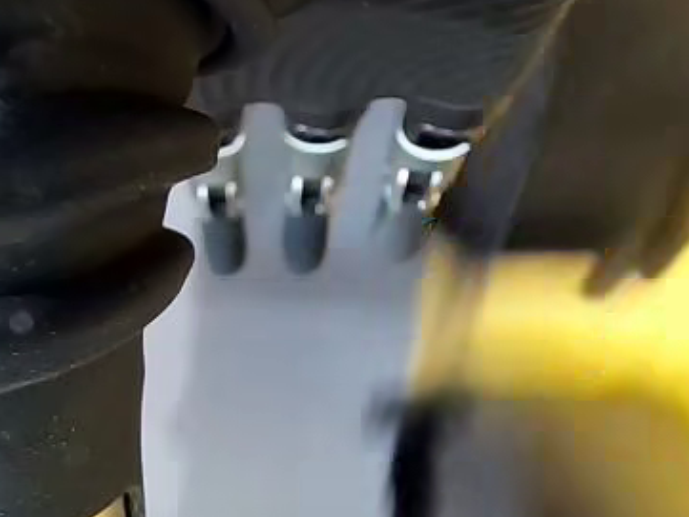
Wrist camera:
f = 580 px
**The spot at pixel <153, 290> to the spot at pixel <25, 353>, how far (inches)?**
0.6in

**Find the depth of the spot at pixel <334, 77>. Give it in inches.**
3.7in

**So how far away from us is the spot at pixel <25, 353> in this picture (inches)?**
2.0in

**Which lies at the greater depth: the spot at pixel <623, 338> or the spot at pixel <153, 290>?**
The spot at pixel <623, 338>

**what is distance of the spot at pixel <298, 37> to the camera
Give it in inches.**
3.3in

